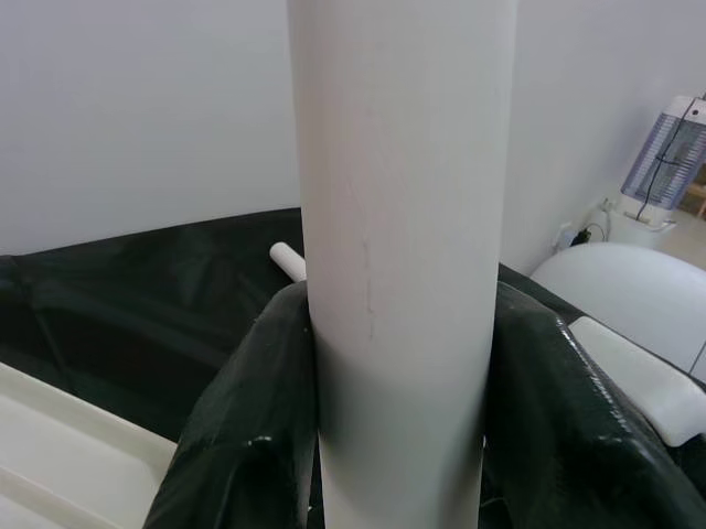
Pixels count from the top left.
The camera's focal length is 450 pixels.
Q: please estimate depth for the point at x=195, y=292
(in centimeters) Use a full sentence.
A: The z-distance from the camera to the point at x=195, y=292 is 45.4cm.
Q: Camera-to-point at x=45, y=261 range (centimeters)? Use a full sentence.
A: By my estimate, the point at x=45, y=261 is 41.6cm from the camera.
Q: Which is nearer to the camera, would you say: the point at x=366, y=297 or the point at x=6, y=484? Use a full sentence.
A: Depth-wise, of the point at x=366, y=297 and the point at x=6, y=484, the nearer is the point at x=366, y=297.
